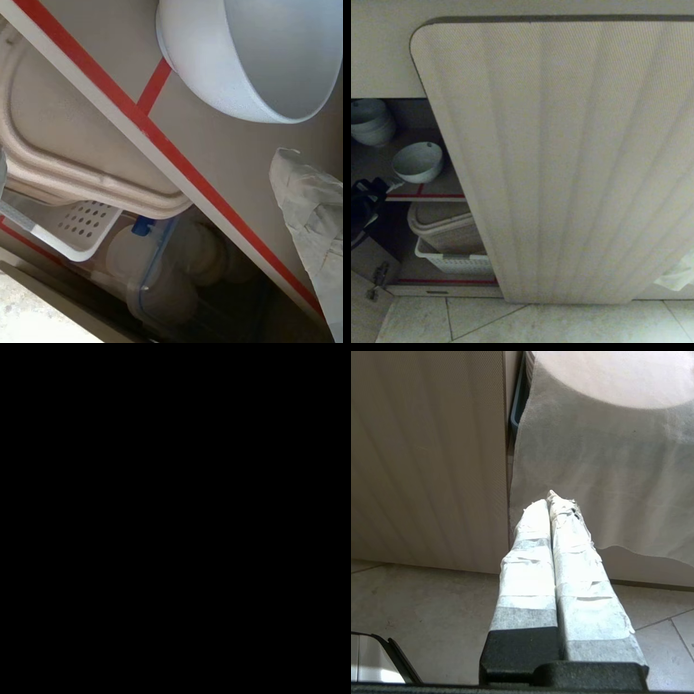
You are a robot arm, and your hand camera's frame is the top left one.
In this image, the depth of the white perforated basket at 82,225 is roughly 46.1 cm.
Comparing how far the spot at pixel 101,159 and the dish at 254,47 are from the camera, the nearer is the dish at 254,47.
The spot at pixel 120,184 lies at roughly 29.3 cm from the camera.
